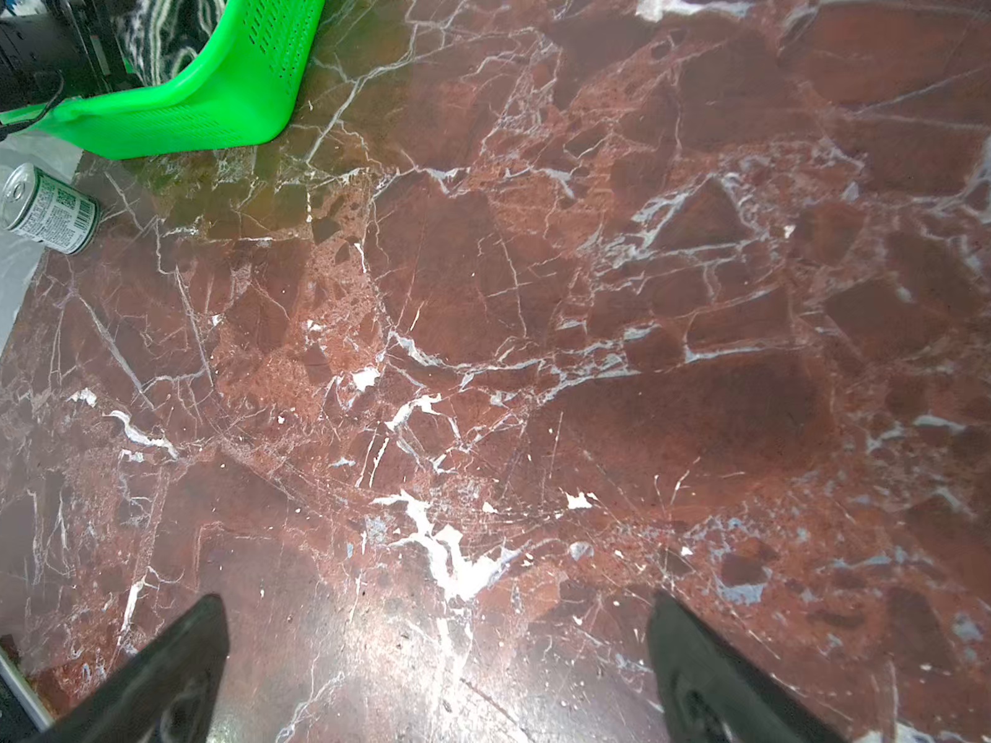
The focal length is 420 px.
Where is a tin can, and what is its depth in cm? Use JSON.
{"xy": [45, 210], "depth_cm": 45.4}
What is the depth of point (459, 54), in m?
0.323
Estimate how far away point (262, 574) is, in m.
0.292
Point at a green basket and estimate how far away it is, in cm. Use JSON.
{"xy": [227, 104], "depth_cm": 34.5}
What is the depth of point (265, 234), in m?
0.369
